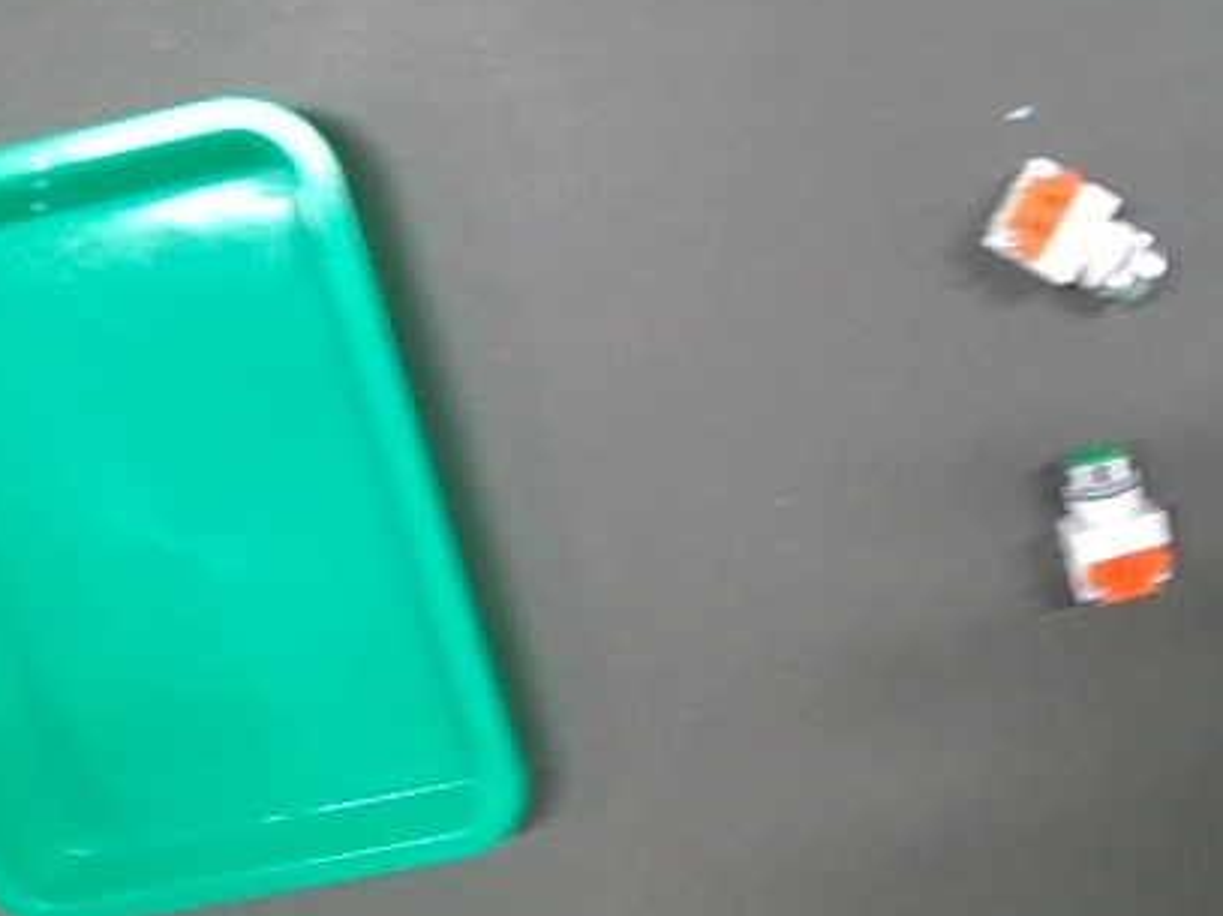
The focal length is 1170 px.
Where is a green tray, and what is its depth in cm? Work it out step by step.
Location: (112, 485)
Edges: (12, 148), (237, 896)
Apparent size = √((237 - 12)² + (896 - 148)²) = 781 px
Real size ≈ 33.3 cm
Distance from the camera = focal length × real size / apparent size = 1170 × 33.3 / 781 = 49.9 cm
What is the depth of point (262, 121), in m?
0.435
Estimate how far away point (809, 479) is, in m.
0.506
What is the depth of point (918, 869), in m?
0.563
